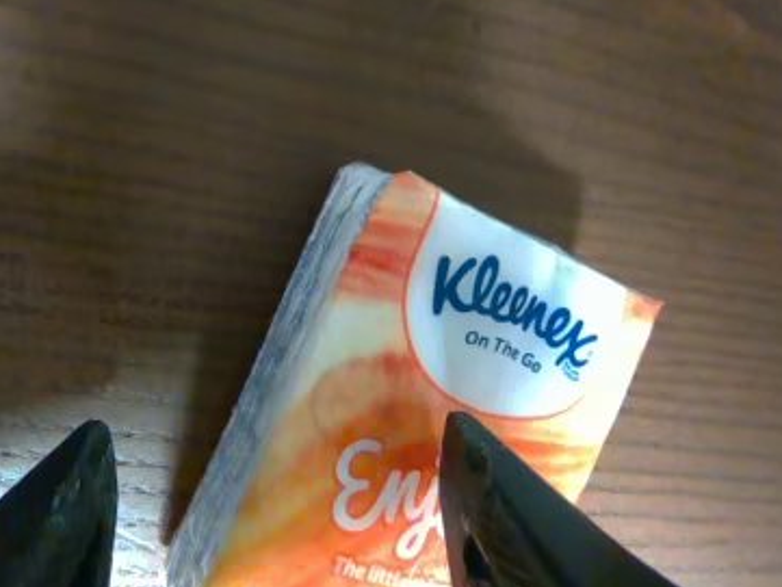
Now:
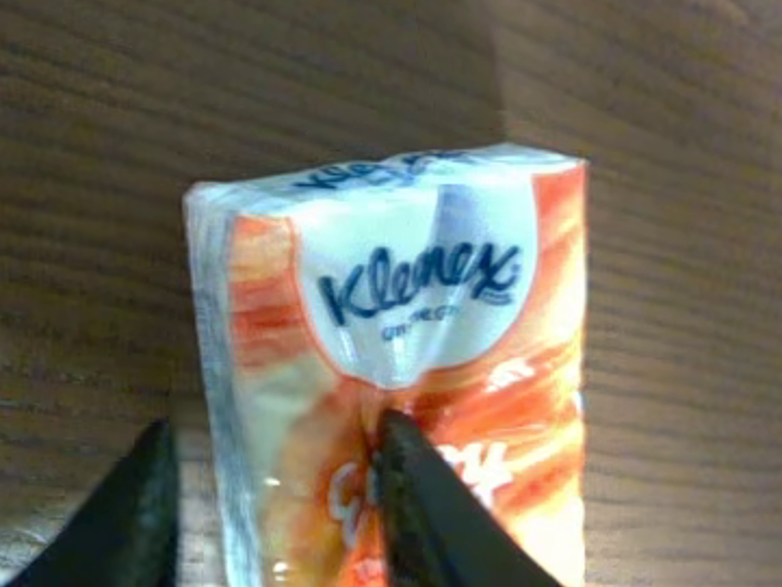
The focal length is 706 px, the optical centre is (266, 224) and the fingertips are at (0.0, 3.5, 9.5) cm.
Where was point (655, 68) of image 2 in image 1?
[719, 121]
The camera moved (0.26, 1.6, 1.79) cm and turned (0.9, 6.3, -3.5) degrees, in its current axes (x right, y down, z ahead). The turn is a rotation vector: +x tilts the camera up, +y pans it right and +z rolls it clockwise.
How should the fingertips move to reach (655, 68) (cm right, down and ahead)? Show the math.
In image 1: (719, 121)
Lens distortion: small
Without the rotation = (719, 121) rotated by (-0.9, -6.3, 3.5) degrees = (620, 162)
Parallax in y = 162 - 68 = 94 px
Pixels from centre = 162 - 224 = -62 px
Depth = (focal length * move down - pixels from centre * move ahead) / parallax = (706 * 1.6 - (-62) * 1.79) / 94 = (1129.6 - (-110.98)) / 94 = 1240.58 / 94 = 13.2 cm
Right of the camera = (x - centre x) * depth / focal length = (655 - 266) * 13.2 / 706 = 7.3 cm
Down from the camera = (y - centre y) * depth / focal length = (68 - 224) * 13.2 / 706 = -2.9 cm
From the fingertips = (right, down, depth) - fingertips = (7.3, -2.9, 13.2) - (0.0, 3.5, 9.5) = (7.3, -6.4, 3.7) cm
Is that point where the fingertips would close? no
